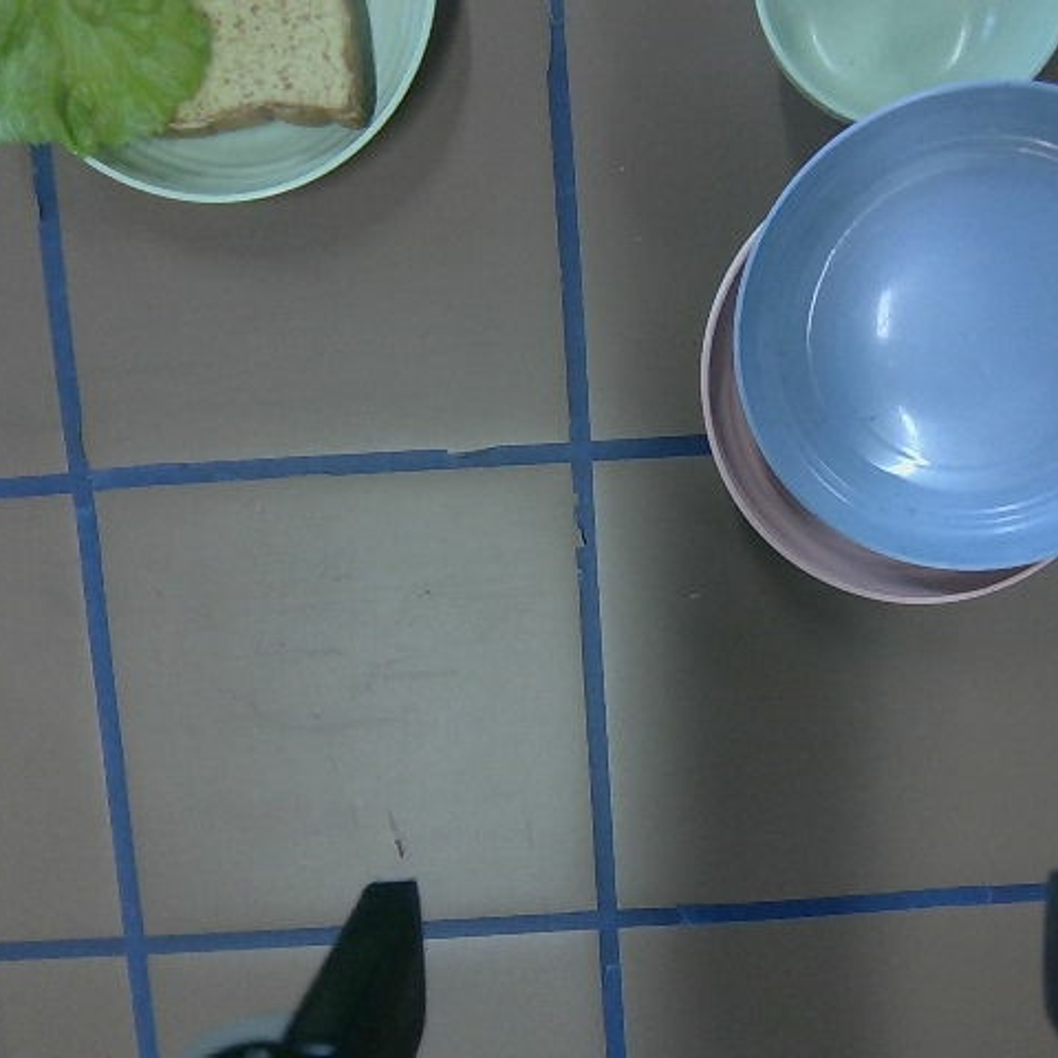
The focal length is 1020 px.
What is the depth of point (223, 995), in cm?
52.6
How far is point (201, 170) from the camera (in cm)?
46.6
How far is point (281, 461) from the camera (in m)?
0.49
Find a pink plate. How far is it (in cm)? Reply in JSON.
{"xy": [781, 519], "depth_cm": 48.2}
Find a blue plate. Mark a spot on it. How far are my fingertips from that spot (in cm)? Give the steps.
Where the fingertips would meet: pixel (726, 899), depth ≈ 16.0 cm
Blue plate: pixel (986, 281), depth ≈ 42.4 cm
Forward = object depth - fingertip depth = 42.4 - 16.0 = 26.4 cm
Right of the fingertips ≈ 12.8 cm
Down from the fingertips ≈ -16.2 cm
Total distance = √(forward² + right² + down²) = √(26.4² + 12.8² + (-16.2)²) = 33.5 cm
